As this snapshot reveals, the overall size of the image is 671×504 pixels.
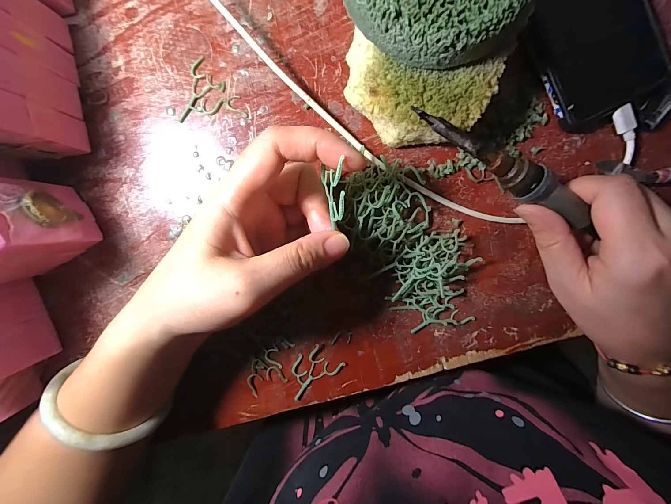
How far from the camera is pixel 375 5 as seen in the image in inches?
5.83

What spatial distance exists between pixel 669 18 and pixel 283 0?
10.43 inches

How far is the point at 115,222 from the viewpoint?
221 mm

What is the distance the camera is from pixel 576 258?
185mm

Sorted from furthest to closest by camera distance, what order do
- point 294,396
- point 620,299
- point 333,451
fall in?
point 294,396 > point 333,451 > point 620,299

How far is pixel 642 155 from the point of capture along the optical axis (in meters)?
0.215

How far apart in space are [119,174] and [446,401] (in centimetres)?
29.7

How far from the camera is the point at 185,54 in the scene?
20.8 cm

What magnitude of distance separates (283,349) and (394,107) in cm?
18.7

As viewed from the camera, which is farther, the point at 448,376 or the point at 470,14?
the point at 448,376

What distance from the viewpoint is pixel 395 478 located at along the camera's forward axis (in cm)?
19.5

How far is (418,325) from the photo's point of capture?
0.228 meters

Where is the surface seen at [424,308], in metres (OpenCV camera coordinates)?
(0.068, 0.043, 0.225)

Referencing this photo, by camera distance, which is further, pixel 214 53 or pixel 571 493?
pixel 214 53

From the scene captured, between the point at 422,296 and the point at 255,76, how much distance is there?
20.0cm

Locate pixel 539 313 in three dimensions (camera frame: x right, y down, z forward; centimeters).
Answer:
(15.8, 4.8, 22.9)

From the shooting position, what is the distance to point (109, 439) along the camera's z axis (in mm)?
173

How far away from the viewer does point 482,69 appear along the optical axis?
0.553 feet

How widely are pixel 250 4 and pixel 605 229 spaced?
0.266 m

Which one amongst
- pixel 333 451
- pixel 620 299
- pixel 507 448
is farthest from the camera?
pixel 333 451

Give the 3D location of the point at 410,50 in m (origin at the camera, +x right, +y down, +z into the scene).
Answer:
(0.040, -0.107, 0.157)

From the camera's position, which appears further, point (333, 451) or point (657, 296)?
point (333, 451)

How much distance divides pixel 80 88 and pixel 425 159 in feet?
0.819
